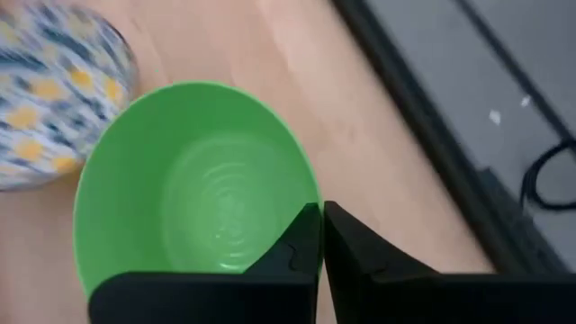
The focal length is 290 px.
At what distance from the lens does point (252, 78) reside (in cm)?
25.9

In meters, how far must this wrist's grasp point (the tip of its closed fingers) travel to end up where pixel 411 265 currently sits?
0.052

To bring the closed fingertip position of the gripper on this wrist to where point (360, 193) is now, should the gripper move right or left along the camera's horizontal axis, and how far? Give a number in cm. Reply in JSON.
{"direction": "right", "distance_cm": 4.6}

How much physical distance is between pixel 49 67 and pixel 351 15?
253 millimetres

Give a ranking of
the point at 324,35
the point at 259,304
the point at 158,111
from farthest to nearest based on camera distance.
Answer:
the point at 324,35 > the point at 158,111 > the point at 259,304

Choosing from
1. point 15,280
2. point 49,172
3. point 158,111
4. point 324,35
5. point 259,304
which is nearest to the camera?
point 259,304

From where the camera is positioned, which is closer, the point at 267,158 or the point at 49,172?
the point at 267,158

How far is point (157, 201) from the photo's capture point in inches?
6.21

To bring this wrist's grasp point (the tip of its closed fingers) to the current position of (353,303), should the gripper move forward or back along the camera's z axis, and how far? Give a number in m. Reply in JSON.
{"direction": "back", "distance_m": 0.043}

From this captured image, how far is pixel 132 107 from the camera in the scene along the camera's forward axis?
13.3 cm

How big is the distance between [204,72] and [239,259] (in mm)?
179

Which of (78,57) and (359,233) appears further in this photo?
(78,57)

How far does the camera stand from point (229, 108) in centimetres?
13.9

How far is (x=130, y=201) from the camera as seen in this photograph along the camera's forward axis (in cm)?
14.7

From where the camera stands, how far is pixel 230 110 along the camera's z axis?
13.9 cm

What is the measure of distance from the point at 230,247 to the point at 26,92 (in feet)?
0.643

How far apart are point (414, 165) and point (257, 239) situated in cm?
15.4

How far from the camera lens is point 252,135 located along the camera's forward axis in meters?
0.150

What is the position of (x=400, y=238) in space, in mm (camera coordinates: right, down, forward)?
(85, 57, 221)

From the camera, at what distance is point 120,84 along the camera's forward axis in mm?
224

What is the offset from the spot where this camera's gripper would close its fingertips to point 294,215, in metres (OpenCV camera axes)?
(-0.008, 0.007, 0.034)

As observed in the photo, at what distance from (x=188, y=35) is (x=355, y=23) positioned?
156 millimetres

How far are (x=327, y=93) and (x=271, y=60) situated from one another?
6.0 centimetres

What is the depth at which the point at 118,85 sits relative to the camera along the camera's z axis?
8.84 inches

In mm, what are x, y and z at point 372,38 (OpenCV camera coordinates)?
(74, -112, 258)

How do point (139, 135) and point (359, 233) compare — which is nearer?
point (359, 233)

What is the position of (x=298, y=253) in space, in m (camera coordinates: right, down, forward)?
(0.002, 0.020, 0.066)
